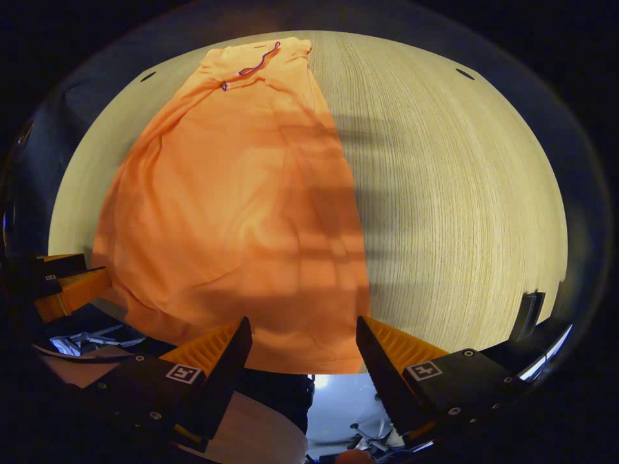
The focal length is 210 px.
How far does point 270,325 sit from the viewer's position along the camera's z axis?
146 millimetres

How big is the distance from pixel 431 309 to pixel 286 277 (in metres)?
0.129

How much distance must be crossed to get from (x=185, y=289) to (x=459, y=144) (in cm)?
33.2

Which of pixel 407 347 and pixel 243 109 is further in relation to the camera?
pixel 243 109

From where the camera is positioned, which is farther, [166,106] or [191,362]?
[166,106]

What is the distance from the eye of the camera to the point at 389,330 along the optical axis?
0.378 ft

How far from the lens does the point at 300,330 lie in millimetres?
144

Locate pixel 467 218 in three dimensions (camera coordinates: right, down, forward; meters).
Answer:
(0.151, -0.016, 0.154)

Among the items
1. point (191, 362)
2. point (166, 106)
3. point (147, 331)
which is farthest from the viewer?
point (166, 106)

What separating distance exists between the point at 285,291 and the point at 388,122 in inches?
8.23

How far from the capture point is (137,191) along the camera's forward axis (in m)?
0.163

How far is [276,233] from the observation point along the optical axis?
156mm

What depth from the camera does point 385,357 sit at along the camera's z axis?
0.281 ft

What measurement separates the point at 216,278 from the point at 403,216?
165 mm

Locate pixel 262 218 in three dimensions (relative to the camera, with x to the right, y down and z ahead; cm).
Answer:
(-3.6, -1.2, 15.8)

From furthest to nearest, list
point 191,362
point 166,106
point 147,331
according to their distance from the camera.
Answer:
point 166,106 → point 147,331 → point 191,362

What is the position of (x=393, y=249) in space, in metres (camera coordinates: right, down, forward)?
(0.067, 0.015, 0.154)

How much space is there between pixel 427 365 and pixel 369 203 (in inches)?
5.38

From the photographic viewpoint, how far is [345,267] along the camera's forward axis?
0.497 ft

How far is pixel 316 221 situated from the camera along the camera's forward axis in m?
0.156

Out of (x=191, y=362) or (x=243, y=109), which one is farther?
(x=243, y=109)

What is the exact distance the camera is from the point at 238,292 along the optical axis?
0.149m

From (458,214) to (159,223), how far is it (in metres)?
0.282
